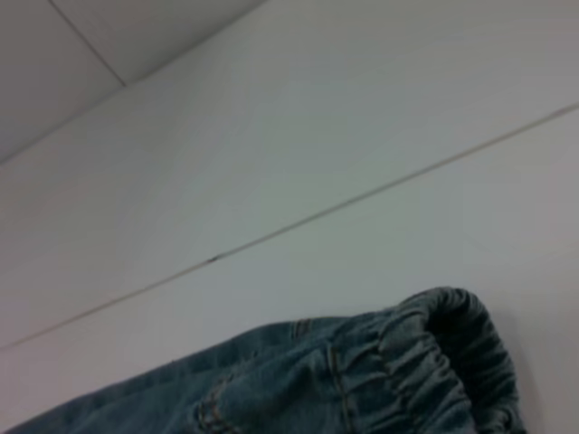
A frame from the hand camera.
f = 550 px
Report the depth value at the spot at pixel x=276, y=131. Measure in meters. about 0.510m
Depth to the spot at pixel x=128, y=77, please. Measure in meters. about 0.857m
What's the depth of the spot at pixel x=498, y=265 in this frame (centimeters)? about 27.7cm
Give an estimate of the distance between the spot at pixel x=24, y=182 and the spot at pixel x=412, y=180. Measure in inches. about 29.4in
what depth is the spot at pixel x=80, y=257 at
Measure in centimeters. about 56.8cm
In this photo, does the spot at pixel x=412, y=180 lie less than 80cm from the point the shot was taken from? yep
